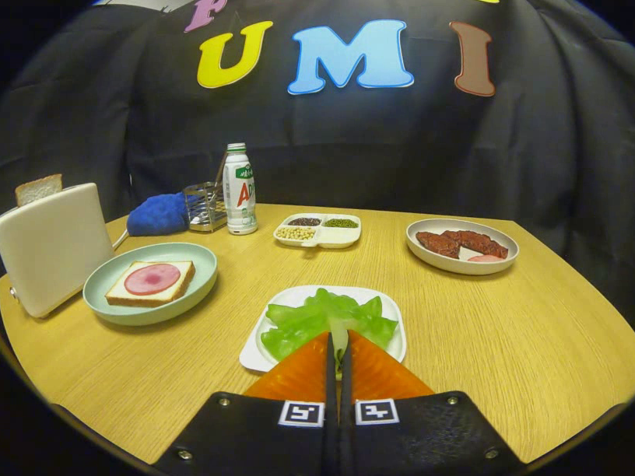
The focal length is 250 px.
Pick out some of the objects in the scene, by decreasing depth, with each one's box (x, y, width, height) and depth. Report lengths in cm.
metal wire basket: [183, 181, 43, 51], 50.8 cm
blue cloth: [127, 192, 61, 44], 47.2 cm
white bottle: [223, 143, 35, 92], 47.1 cm
white divided dish: [273, 213, 89, 36], 46.4 cm
brown cooked meat: [442, 230, 66, 29], 41.3 cm
brown cooked meat: [416, 232, 44, 27], 40.5 cm
white divided dish: [406, 219, 113, 56], 33.0 cm
pink ham slice: [125, 264, 56, 32], 25.6 cm
white divided dish: [240, 285, 166, 87], 18.5 cm

